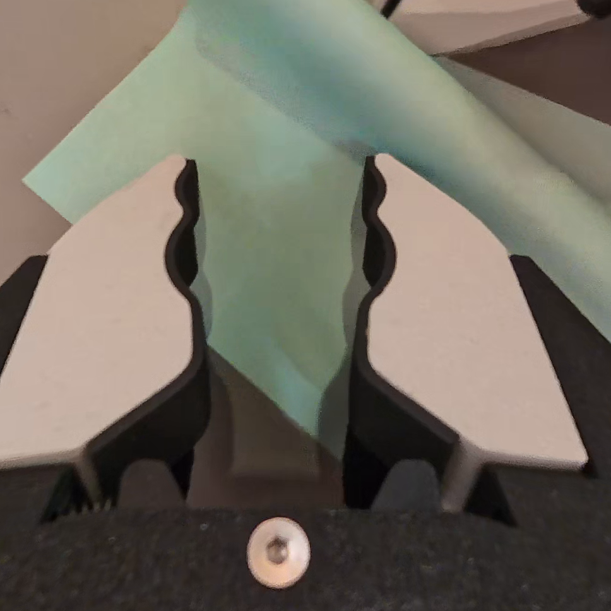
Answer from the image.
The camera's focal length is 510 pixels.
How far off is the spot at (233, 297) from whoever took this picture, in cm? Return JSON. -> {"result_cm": 14.4}
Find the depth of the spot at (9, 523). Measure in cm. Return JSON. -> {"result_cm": 6.0}
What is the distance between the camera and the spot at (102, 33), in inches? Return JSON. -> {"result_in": 5.2}
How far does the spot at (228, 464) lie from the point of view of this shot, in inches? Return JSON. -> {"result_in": 5.8}
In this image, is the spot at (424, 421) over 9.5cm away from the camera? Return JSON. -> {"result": false}
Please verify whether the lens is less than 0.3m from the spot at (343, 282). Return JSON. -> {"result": true}
